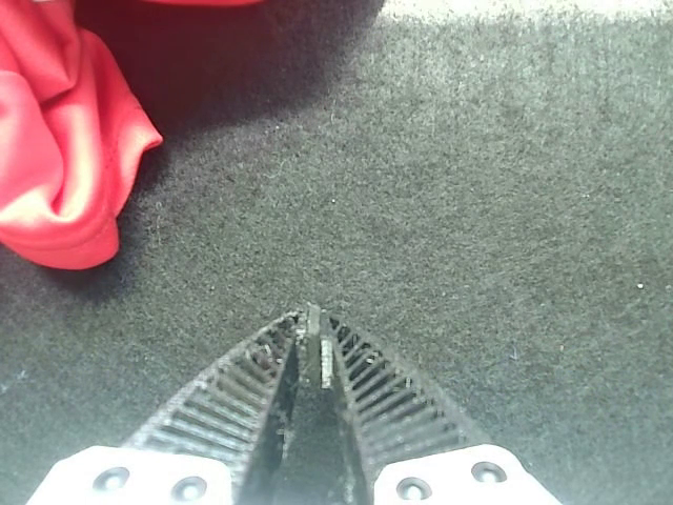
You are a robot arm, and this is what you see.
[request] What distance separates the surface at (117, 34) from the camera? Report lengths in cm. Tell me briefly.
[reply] Relative to the camera, the surface at (117, 34) sits at a depth of 17.1cm.
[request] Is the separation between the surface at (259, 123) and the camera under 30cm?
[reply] yes
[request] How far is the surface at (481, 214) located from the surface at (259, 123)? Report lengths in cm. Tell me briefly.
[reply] Between the surface at (481, 214) and the surface at (259, 123), the distance is 8.1cm.
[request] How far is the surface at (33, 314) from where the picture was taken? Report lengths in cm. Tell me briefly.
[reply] Along the camera's viewing axis, the surface at (33, 314) is 15.9cm out.
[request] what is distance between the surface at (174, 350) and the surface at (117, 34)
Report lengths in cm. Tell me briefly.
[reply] The segment joining the surface at (174, 350) and the surface at (117, 34) has a length of 11.5cm.
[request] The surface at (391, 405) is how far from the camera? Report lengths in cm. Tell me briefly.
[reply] The z-distance from the camera to the surface at (391, 405) is 9.6cm.
